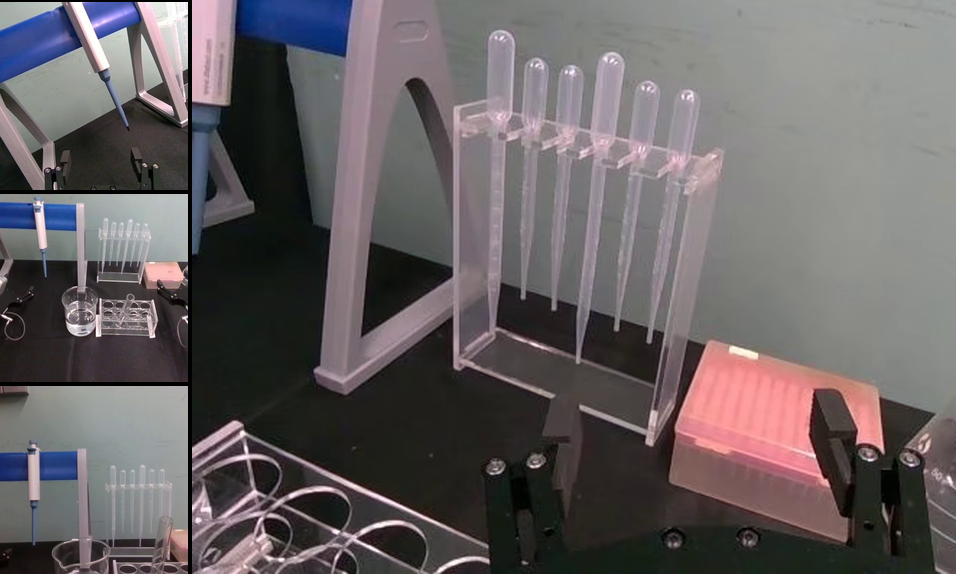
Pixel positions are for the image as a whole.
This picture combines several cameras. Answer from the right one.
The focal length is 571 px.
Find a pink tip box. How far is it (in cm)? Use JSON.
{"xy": [770, 435], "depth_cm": 31.3}
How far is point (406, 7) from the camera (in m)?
0.33
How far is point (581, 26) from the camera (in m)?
0.70
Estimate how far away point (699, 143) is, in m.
0.71
